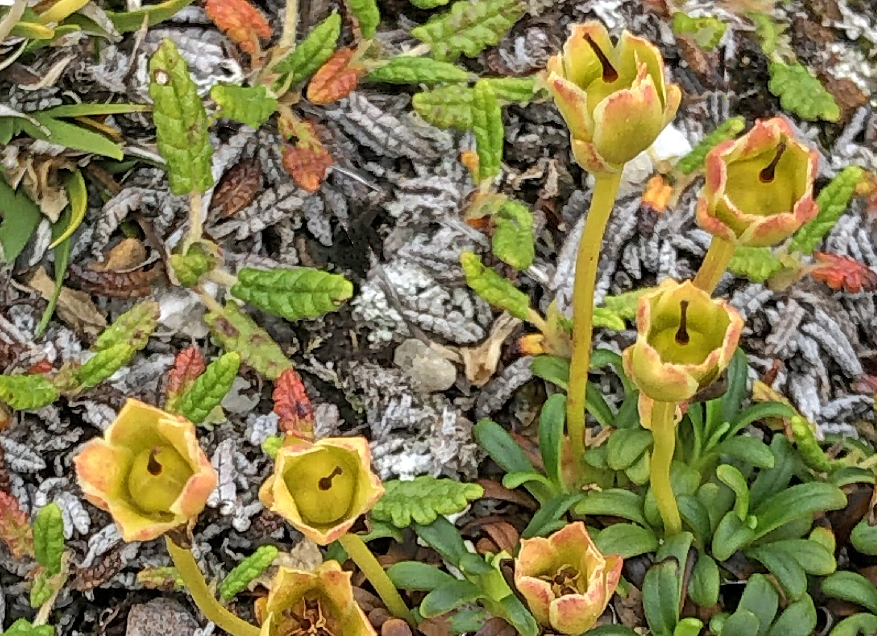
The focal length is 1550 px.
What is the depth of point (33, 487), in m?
0.142
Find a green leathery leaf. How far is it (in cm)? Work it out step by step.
Position in the image: (179, 122)
Opposite edges: (163, 41), (195, 190)
Apparent size = sqrt((195 - 163)^2 + (190 - 41)^2) = 152 px
Actual size ≈ 1.4 cm
Depth = focal length * actual size / apparent size = 1550 * 1.4 / 152 = 14.3 cm
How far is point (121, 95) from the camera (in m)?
0.154
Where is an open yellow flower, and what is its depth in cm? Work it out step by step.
Position in the image: (611, 96)
Opposite edges: (592, 20), (627, 161)
Apparent size = sqrt((627 - 592)^2 + (161 - 20)^2) = 145 px
Actual size ≈ 1.0 cm
Depth = focal length * actual size / apparent size = 1550 * 1.0 / 145 = 10.7 cm
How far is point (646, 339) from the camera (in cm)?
10.6
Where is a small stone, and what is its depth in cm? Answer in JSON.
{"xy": [424, 366], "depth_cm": 14.7}
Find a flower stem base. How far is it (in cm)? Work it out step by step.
Position in the image: (587, 307)
Opposite edges: (579, 470), (601, 173)
Apparent size = sqrt((601 - 579)^2 + (470 - 173)^2) = 298 px
Actual size ≈ 2.4 cm
Depth = focal length * actual size / apparent size = 1550 * 2.4 / 298 = 12.5 cm
